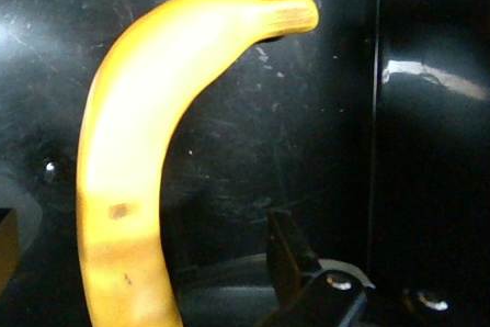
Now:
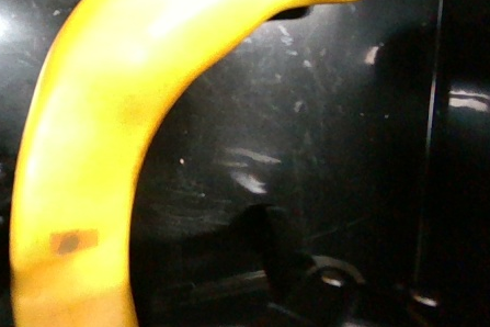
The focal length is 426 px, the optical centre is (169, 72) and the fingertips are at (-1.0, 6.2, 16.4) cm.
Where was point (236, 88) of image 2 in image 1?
[228, 96]
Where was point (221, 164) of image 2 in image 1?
[220, 153]
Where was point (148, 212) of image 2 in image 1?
[167, 192]
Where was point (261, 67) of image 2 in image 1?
[246, 79]
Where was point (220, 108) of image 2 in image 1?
[217, 111]
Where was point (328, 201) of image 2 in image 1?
[301, 176]
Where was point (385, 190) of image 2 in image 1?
[343, 165]
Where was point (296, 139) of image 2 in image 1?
[274, 131]
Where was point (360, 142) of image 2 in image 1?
[322, 130]
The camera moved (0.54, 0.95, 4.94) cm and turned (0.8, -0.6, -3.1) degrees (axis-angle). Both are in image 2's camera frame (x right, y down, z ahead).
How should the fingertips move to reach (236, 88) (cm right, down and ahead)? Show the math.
Match in image 1: (228, 96)
Lens distortion: small
Without the rotation = (228, 96) rotated by (-0.8, 0.6, 3.1) degrees = (231, 105)
Disparity in y = 105 - 88 = 17 px
Pixels from centre = 105 - 72 = 33 px
Depth = (focal length * move down - pixels from centre * move ahead) / disparity = (426 * 0.95 - 33 * 4.94) / 17 = (404.7 - 163.02) / 17 = 241.68 / 17 = 14.2 cm
Right of the camera = (x - centre x) * depth / focal length = (236 - 169) * 14.2 / 426 = 2.2 cm
Down from the camera = (y - centre y) * depth / focal length = (88 - 72) * 14.2 / 426 = 0.5 cm
From the fingertips = (right, down, depth) - fingertips = (2.2, 0.5, 14.2) - (-1.0, 6.2, 16.4) = (3.2, -5.7, -2.2) cm
Between the fingers? no
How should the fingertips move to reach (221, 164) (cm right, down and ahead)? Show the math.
Match in image 1: (220, 153)
Lens distortion: small
Without the rotation = (220, 153) rotated by (-0.8, 0.6, 3.1) degrees = (220, 162)
Disparity in y = 162 - 164 = -2 px, too small to triangulate
Depth ≈ 14.6 cm
Right of the camera = (x - centre x) * depth / focal length = (221 - 169) * 14.6 / 426 = 1.8 cm
Down from the camera = (y - centre y) * depth / focal length = (164 - 72) * 14.6 / 426 = 3.2 cm
From the fingertips = (right, down, depth) - fingertips = (1.8, 3.2, 14.6) - (-1.0, 6.2, 16.4) = (2.8, -3.0, -1.8) cm
Between the fingers? no
